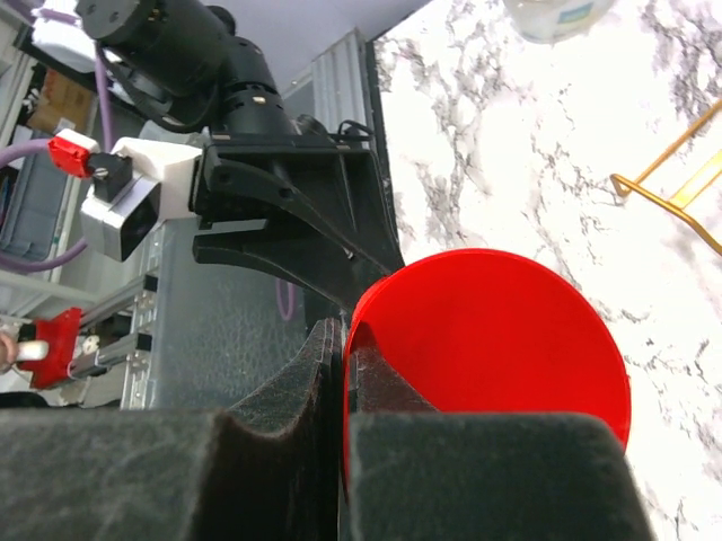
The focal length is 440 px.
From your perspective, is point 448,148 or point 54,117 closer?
point 448,148

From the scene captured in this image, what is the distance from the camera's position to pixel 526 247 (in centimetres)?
42.5

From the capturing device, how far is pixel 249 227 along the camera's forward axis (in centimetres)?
30.2

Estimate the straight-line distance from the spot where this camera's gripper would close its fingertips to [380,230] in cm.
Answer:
12.2

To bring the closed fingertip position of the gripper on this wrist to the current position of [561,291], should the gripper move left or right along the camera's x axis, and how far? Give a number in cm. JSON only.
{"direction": "right", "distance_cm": 6.2}

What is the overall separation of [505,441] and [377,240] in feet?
0.745

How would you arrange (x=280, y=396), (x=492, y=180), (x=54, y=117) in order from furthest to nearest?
(x=54, y=117)
(x=492, y=180)
(x=280, y=396)

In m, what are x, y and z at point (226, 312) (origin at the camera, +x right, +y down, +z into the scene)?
(-0.215, 0.061, 0.686)

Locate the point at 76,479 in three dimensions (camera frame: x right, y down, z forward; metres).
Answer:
(-0.020, 0.014, 0.030)

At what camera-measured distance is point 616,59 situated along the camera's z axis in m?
0.423

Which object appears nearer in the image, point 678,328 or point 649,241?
point 678,328

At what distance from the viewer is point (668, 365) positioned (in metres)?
0.329

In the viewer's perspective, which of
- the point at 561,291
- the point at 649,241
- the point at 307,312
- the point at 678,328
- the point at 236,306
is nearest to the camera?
the point at 561,291

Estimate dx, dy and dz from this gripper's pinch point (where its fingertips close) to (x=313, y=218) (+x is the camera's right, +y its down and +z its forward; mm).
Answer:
(-22, -50, 95)

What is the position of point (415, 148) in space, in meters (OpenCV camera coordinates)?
(0.064, -0.156, 0.549)

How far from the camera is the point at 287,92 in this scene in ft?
2.513

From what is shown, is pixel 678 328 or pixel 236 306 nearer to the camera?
pixel 678 328

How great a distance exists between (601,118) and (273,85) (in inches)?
12.17

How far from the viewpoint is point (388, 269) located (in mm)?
249

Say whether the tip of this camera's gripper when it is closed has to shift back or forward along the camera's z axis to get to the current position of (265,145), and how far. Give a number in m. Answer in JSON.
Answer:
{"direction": "forward", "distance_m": 0.088}

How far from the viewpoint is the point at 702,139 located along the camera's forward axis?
359 mm

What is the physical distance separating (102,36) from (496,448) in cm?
28.7

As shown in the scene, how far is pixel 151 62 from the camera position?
0.814ft

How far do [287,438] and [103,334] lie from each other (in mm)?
1041

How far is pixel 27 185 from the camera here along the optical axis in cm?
188.9

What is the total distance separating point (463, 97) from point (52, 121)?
2228 millimetres

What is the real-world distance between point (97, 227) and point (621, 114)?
1.425ft
